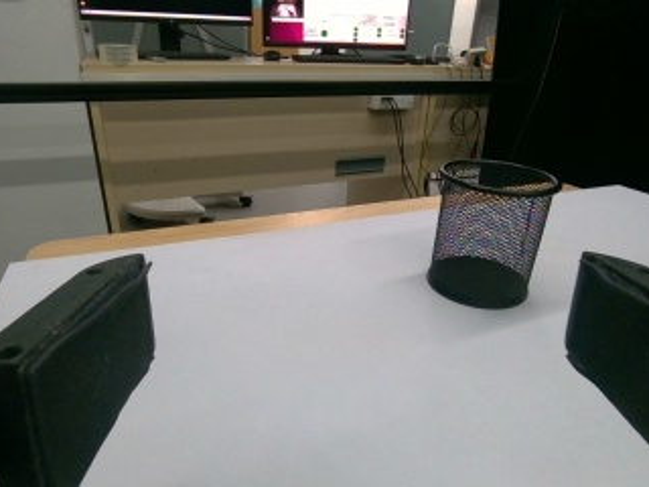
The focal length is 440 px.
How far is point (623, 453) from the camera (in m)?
0.22
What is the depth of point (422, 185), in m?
1.83
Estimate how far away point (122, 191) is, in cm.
141.0
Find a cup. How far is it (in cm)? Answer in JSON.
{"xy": [497, 191], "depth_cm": 30.4}
